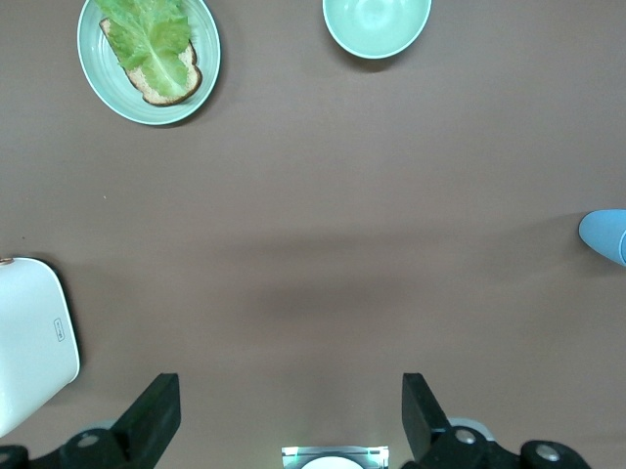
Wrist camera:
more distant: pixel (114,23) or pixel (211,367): pixel (211,367)
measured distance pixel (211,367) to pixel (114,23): 54.4 cm
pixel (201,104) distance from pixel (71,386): 55.5 cm
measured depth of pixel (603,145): 54.5 cm
